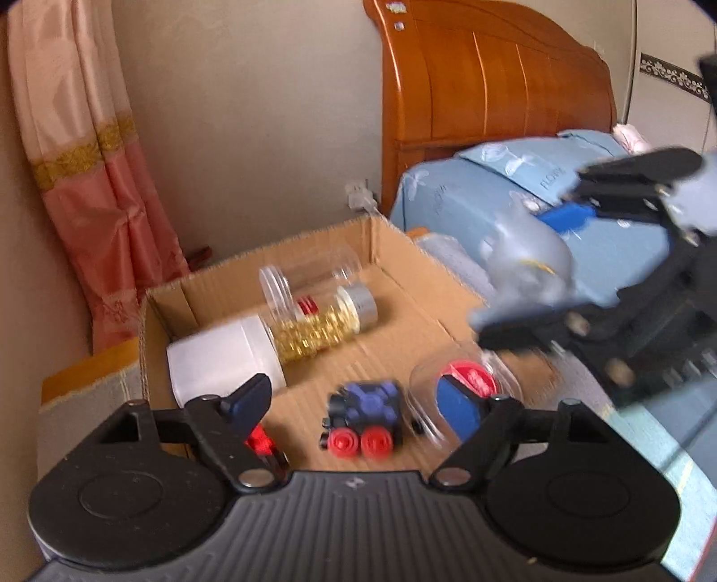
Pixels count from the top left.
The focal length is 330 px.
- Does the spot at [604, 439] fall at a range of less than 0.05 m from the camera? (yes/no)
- No.
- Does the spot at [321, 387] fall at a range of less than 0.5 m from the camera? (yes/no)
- Yes.
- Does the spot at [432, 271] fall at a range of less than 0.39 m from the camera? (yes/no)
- Yes.
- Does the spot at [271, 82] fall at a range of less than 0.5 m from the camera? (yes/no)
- No.
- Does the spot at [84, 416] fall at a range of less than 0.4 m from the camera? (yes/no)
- Yes.
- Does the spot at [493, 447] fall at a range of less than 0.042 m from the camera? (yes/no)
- No.
